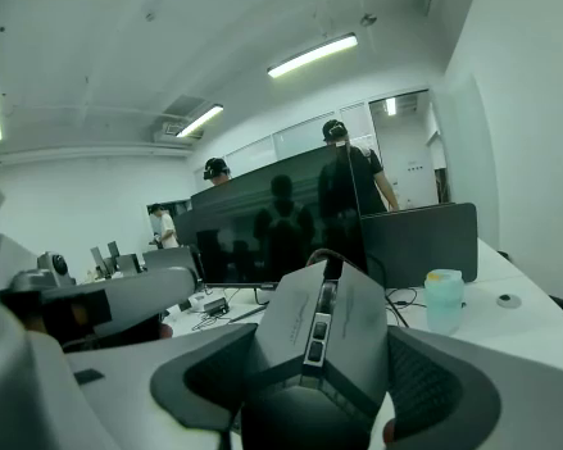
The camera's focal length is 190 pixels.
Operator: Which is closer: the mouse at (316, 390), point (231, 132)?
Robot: the mouse at (316, 390)
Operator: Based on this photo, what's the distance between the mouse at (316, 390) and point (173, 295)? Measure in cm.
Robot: 10.5 cm
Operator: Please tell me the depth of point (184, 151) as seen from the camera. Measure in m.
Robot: 4.374 m
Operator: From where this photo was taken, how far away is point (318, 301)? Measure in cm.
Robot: 10.3 cm
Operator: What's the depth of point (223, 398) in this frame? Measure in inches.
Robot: 2.8 in
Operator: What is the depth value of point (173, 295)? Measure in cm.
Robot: 12.3 cm
